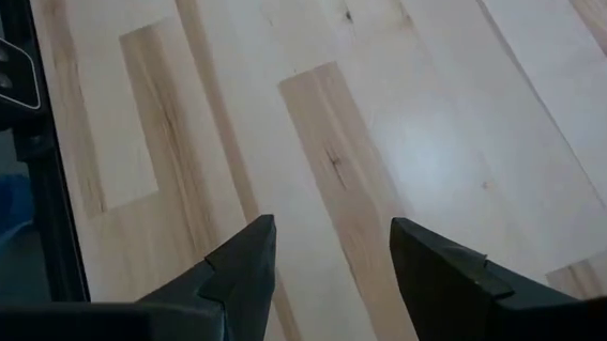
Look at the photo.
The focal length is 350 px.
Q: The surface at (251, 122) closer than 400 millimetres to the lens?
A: Yes.
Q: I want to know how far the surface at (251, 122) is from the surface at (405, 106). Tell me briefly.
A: That's roughly 89 millimetres.
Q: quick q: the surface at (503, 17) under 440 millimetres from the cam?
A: Yes.
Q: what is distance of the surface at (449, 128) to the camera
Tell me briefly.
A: Approximately 193 millimetres.
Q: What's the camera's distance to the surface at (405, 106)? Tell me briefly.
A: The depth is 198 millimetres.
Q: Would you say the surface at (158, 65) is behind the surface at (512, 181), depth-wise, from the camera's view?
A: Yes.
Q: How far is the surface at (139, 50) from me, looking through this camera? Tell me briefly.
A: 223 millimetres, roughly.
